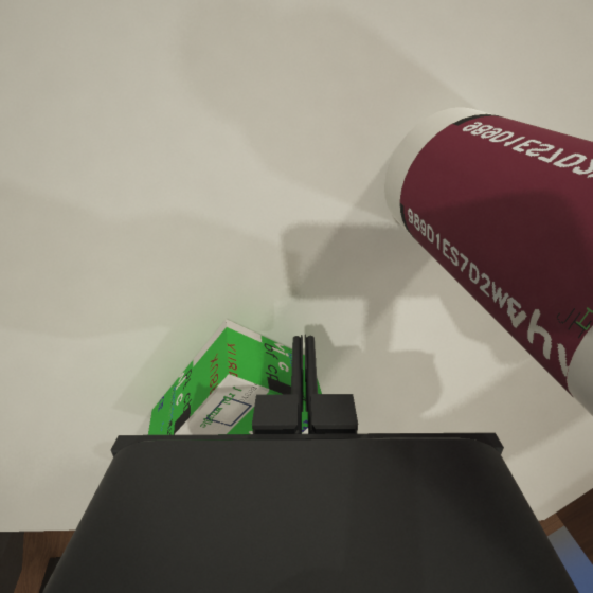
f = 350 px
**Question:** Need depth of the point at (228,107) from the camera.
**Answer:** approx. 0.115 m

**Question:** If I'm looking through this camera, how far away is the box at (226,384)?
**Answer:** approx. 0.140 m

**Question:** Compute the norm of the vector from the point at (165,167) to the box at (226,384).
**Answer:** approx. 0.083 m

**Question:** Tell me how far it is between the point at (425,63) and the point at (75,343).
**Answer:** approx. 0.177 m

